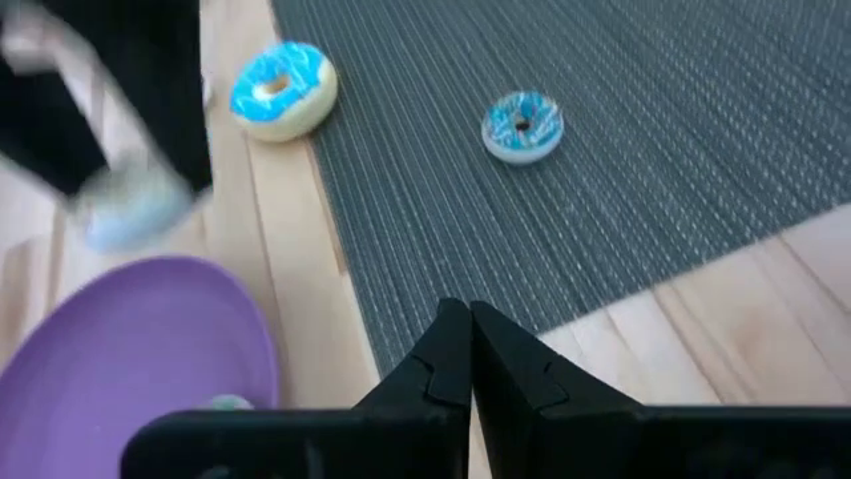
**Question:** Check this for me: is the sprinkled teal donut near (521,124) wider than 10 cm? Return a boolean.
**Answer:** false

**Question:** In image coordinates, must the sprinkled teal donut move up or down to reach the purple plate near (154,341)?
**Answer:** down

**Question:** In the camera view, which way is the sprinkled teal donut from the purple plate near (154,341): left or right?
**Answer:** right

